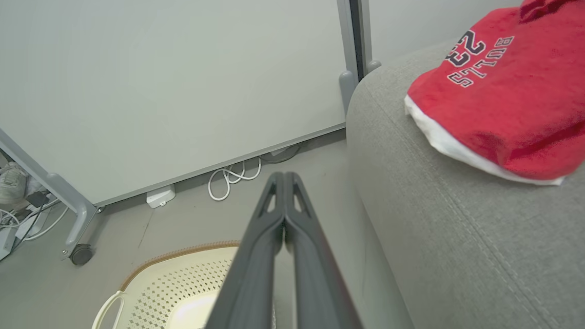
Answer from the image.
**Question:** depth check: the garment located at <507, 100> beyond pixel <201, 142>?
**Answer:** No

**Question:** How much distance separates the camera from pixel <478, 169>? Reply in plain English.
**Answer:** Pixel <478, 169> has a depth from the camera of 0.217 metres.

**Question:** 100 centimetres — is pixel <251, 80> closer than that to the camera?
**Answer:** Yes

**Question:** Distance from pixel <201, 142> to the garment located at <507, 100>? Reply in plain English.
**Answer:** The distance of the garment located at <507, 100> from pixel <201, 142> is about 0.721 metres.

